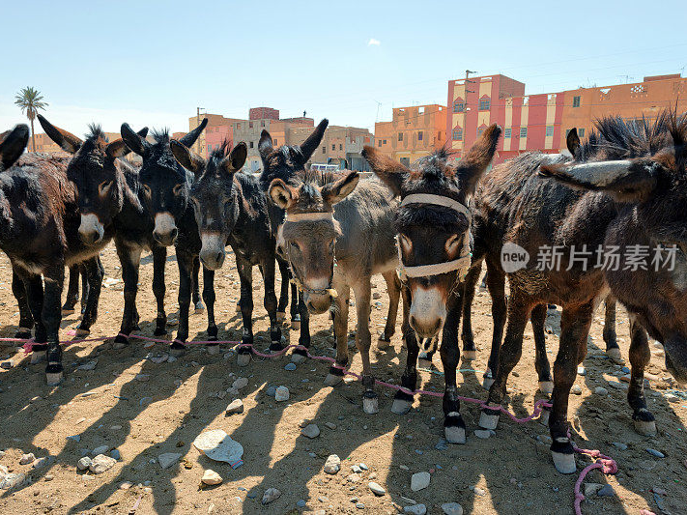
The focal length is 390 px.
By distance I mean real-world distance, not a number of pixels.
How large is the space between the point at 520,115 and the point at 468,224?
42.8m

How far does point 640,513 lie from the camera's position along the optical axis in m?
2.89

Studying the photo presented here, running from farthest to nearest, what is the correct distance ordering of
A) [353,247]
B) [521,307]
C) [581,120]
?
[581,120] → [353,247] → [521,307]

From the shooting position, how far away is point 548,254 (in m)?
3.17

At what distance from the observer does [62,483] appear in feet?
10.2

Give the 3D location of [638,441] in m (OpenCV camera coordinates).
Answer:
(2.77, 1.73, 3.81)

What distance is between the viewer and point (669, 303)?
2.15m

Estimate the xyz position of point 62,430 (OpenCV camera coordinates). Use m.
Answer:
(-2.80, 1.72, 3.79)

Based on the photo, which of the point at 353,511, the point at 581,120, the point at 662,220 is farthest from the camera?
the point at 581,120

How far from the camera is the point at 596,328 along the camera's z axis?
6687 millimetres

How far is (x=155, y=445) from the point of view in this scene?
3.58 m

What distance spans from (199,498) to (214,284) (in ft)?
19.9

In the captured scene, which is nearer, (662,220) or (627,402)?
(662,220)

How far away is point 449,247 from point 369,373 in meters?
2.08

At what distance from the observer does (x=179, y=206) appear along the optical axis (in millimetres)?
5194

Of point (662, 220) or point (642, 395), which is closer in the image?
point (662, 220)

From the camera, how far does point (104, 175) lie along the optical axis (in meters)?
5.21

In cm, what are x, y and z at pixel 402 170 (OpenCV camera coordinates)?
(49, -73, 329)

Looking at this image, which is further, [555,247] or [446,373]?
[446,373]

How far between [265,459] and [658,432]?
3.78m

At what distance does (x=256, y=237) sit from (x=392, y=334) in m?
2.54

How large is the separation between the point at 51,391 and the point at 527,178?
5731mm

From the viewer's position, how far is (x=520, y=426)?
396 cm
